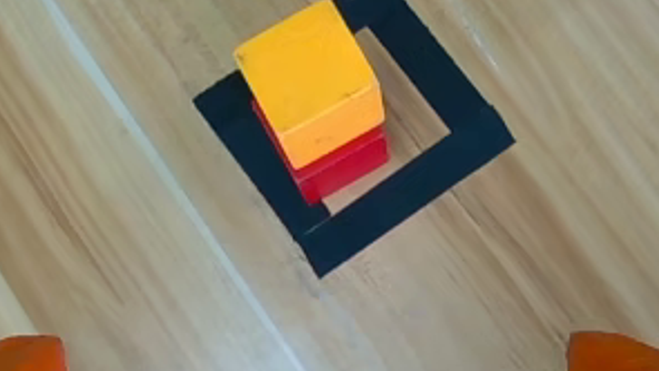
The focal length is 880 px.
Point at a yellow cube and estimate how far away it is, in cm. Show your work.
Pixel: (307, 68)
Opposite edges: (279, 22), (345, 144)
Apparent size = sqrt((345 - 279)^2 + (144 - 22)^2) = 139 px
Physical size ≈ 5.1 cm
Depth = focal length * physical size / apparent size = 880 * 5.1 / 139 = 32.3 cm
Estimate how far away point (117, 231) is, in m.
0.398
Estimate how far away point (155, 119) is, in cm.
40.0
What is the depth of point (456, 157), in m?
0.376
